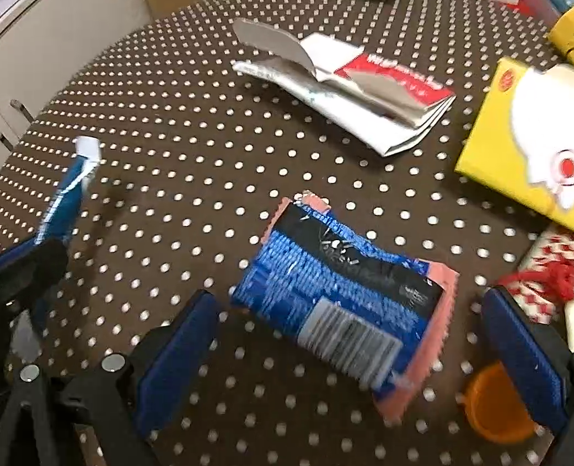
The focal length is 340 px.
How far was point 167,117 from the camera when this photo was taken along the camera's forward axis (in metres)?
0.20

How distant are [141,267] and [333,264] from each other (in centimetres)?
9.3

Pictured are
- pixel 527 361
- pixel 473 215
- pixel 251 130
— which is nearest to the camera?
pixel 527 361

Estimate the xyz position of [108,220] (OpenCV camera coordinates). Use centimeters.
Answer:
(-9.8, -0.4, 16.8)

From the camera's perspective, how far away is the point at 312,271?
0.367 ft

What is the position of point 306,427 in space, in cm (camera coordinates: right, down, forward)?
(0.4, 7.1, 10.9)

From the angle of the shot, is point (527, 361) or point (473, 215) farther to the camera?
point (473, 215)

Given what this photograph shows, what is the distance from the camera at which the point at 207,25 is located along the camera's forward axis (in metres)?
0.25

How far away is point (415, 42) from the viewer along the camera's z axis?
191mm

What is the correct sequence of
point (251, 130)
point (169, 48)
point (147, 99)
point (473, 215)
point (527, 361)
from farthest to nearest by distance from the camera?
point (169, 48) → point (147, 99) → point (251, 130) → point (473, 215) → point (527, 361)

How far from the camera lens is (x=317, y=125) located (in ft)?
0.56

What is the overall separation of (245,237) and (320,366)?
63mm

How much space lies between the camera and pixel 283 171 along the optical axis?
161mm

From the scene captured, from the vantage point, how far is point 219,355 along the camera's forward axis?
4.99 inches

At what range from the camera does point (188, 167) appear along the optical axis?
0.566 feet

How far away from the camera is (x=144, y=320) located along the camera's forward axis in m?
0.14

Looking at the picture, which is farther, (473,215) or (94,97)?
(94,97)

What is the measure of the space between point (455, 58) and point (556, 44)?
9.2 cm

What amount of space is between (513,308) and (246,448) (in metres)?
0.10

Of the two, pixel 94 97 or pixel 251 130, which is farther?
pixel 94 97

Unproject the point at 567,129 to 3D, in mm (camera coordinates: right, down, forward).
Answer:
(108, -39, 95)

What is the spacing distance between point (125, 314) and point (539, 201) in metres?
0.18
